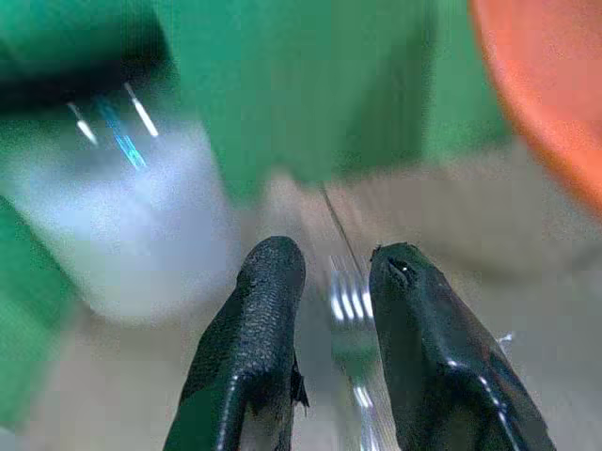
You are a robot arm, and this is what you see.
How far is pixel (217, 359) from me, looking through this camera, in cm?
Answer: I'd estimate 6.1 cm.
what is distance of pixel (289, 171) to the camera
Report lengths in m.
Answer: It's roughly 0.320 m from the lens.
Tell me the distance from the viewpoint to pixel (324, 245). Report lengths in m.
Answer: Roughly 0.270 m from the viewpoint.
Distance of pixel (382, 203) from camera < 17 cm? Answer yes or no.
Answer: no
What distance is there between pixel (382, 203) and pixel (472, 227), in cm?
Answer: About 6.7 cm.
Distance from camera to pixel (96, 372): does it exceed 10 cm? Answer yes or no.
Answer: yes
